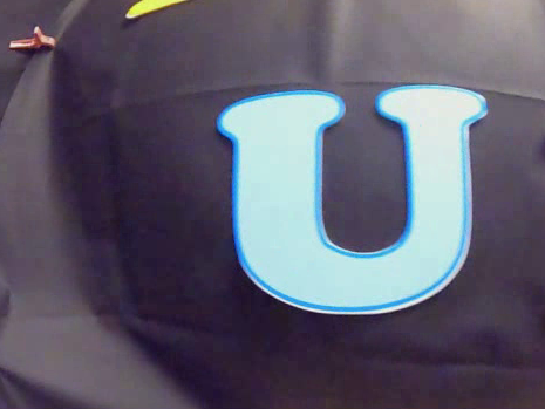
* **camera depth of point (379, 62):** 0.477 meters
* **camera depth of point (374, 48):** 0.488 meters
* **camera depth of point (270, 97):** 0.501 meters
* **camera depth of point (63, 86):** 0.604 meters
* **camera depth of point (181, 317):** 0.528 meters
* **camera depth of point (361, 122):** 0.457 meters
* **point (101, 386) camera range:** 0.505 meters
